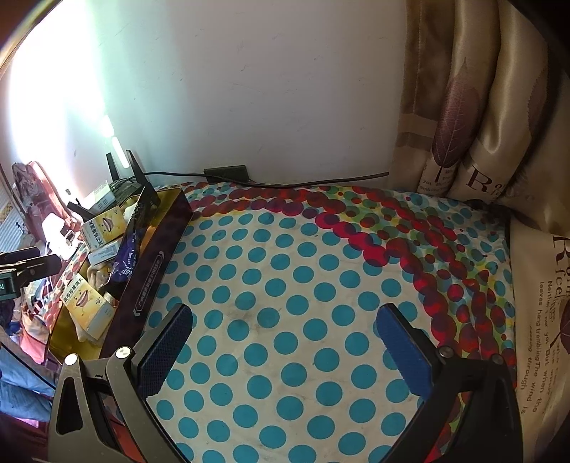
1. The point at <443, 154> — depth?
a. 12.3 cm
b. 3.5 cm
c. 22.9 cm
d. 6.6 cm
c. 22.9 cm
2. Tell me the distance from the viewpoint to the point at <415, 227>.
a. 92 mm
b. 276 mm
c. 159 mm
b. 276 mm
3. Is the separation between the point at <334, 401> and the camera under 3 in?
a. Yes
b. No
b. No
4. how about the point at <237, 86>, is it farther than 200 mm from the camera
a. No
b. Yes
b. Yes
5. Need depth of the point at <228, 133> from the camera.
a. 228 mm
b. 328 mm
b. 328 mm
